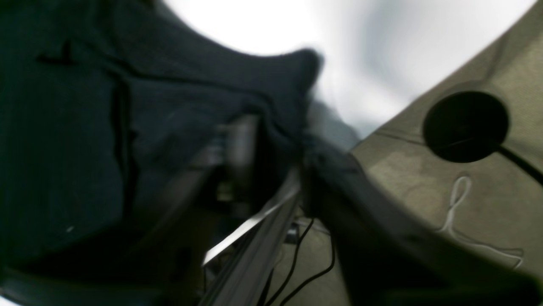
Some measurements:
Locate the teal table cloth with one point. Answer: The camera can't see the teal table cloth from here.
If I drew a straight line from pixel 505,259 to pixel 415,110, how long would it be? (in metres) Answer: About 0.577 m.
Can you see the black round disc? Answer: yes
